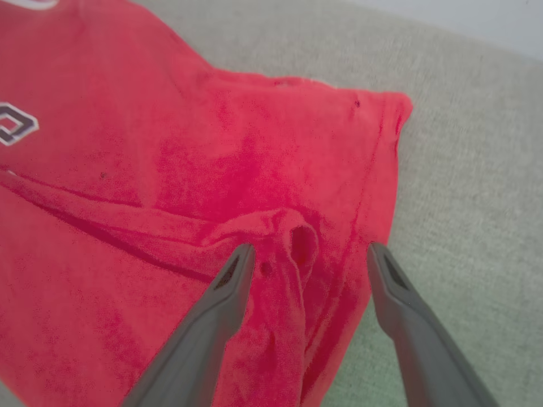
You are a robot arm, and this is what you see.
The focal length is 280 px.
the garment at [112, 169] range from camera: 16.1 centimeters
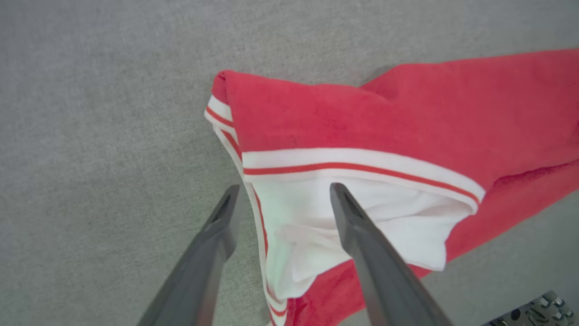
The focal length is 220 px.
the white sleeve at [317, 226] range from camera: 13.4 centimeters
